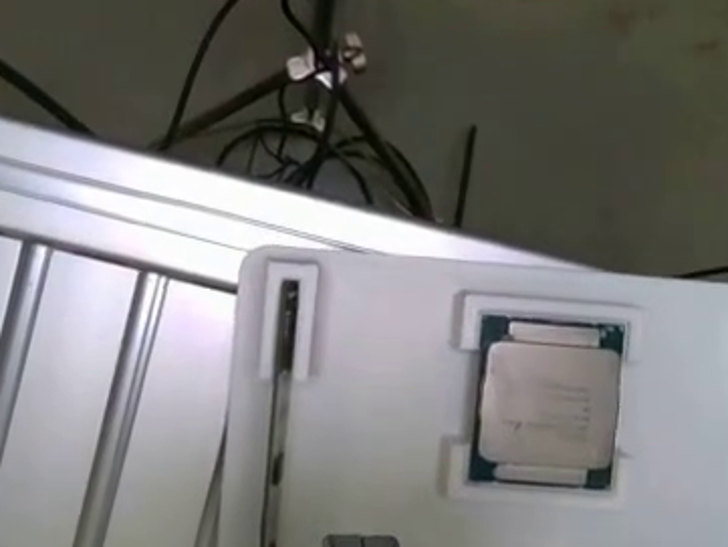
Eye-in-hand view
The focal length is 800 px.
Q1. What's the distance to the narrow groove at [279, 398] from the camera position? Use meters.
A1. The narrow groove at [279, 398] sits about 0.247 m away.

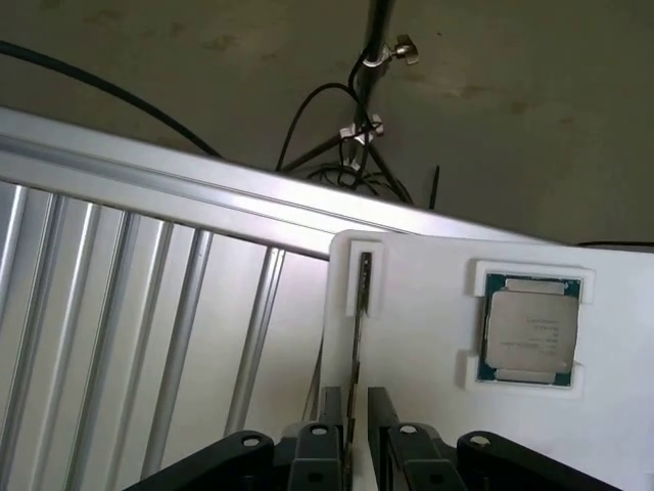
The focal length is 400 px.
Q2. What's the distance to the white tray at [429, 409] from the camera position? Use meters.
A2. The white tray at [429, 409] sits about 0.205 m away.

